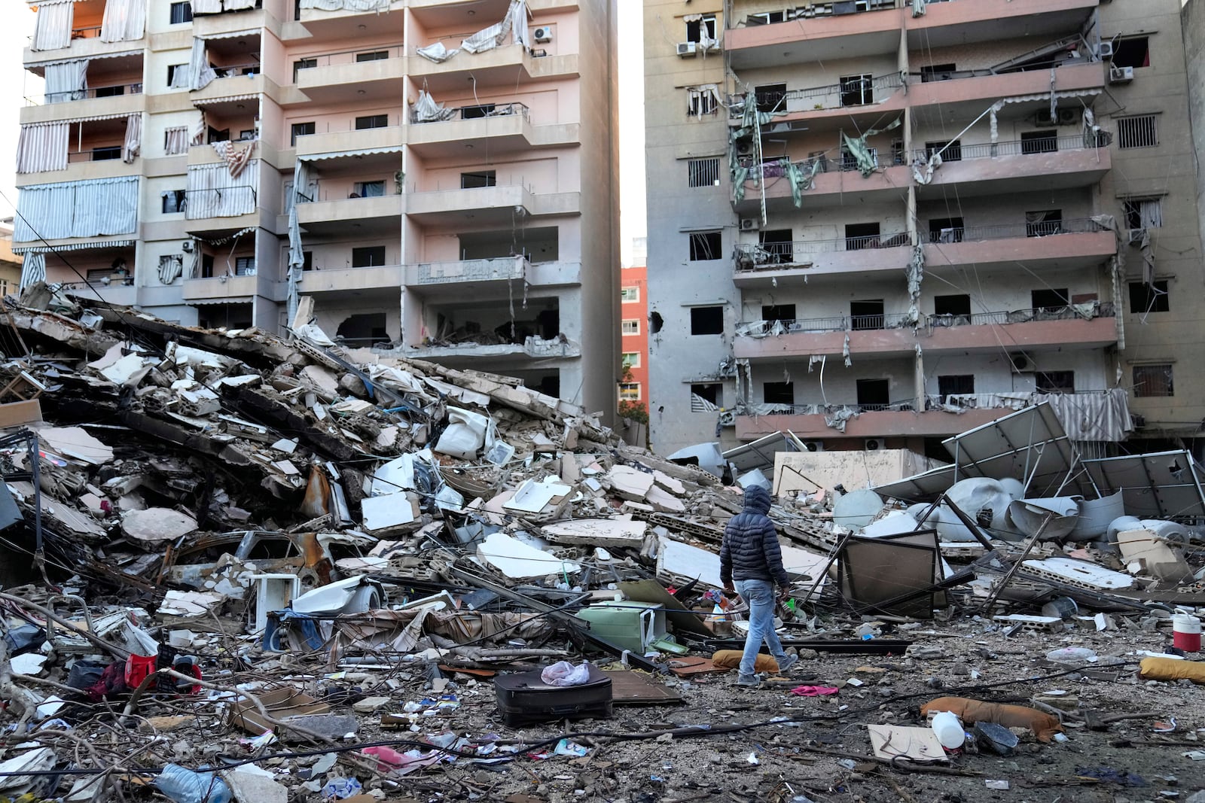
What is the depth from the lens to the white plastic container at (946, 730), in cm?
459.8
